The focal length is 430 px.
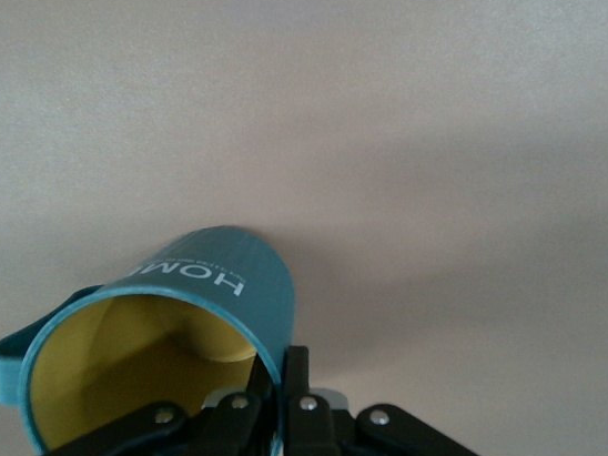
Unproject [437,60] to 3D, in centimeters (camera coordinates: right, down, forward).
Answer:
(6.4, -8.1, 20.2)

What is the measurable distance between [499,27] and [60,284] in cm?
25.3

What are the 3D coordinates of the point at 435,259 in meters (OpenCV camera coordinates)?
(0.069, 0.016, 0.224)

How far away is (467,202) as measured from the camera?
0.713 ft

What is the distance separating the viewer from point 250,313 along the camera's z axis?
5.63 inches

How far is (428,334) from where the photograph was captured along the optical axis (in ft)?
0.76

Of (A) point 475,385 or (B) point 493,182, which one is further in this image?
(A) point 475,385

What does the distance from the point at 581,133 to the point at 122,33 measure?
0.751ft

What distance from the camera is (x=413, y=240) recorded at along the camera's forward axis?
0.22 m

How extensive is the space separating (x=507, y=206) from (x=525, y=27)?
88 millimetres

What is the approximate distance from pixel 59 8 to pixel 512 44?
212 mm

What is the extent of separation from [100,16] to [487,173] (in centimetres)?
20.0

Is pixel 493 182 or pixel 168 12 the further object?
pixel 493 182

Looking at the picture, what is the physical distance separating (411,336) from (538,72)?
149mm

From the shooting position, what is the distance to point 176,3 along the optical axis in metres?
0.19

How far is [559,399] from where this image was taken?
9.59 inches

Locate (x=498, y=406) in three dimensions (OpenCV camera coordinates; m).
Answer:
(0.111, 0.102, 0.244)

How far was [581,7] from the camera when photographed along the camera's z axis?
7.79 inches

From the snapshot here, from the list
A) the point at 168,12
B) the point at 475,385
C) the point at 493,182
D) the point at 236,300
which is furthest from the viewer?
the point at 475,385

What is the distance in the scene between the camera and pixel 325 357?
234 mm

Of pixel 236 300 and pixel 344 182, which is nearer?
pixel 236 300

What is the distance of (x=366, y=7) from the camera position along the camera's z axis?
0.643 ft

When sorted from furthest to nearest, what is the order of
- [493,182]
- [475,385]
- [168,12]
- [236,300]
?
[475,385], [493,182], [168,12], [236,300]
